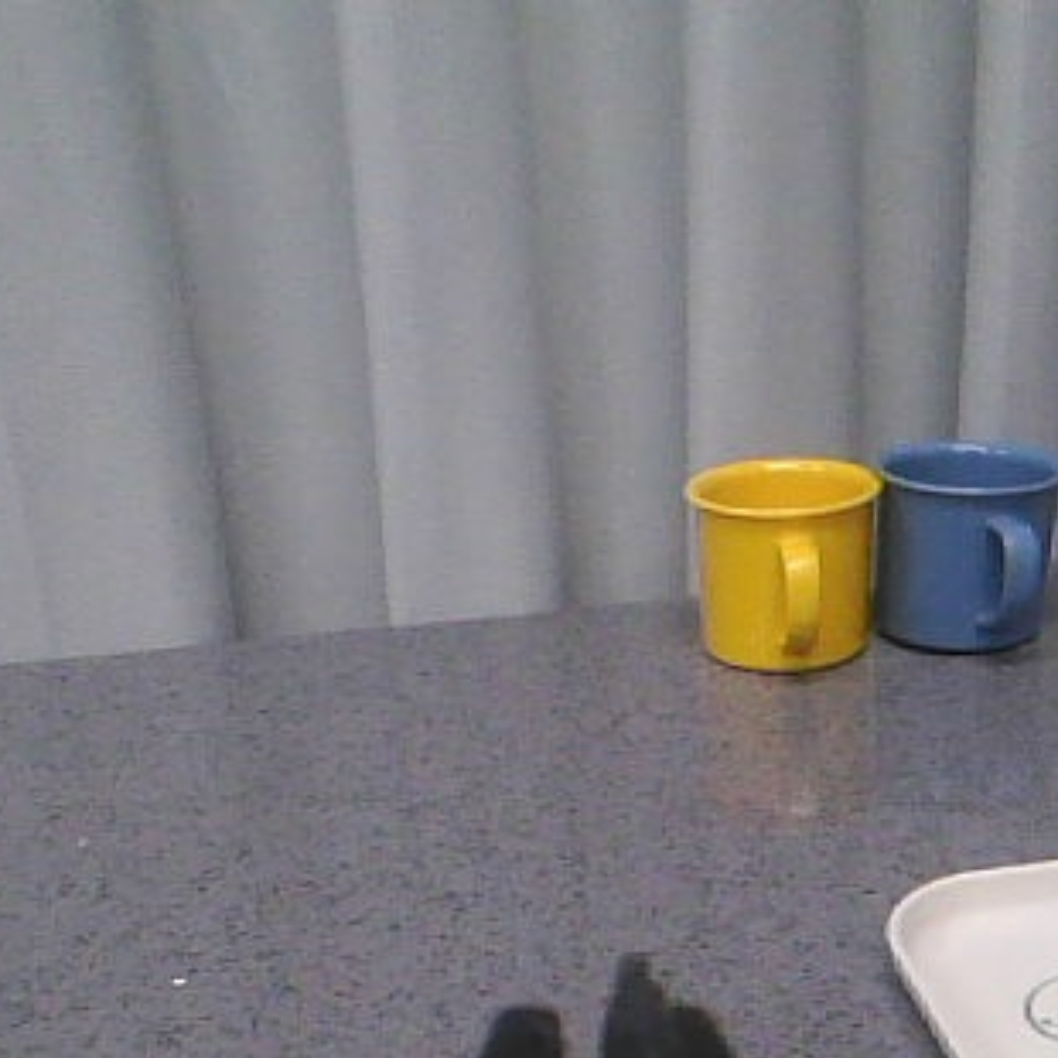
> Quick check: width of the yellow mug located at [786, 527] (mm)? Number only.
67
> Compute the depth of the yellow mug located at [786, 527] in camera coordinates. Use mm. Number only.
628
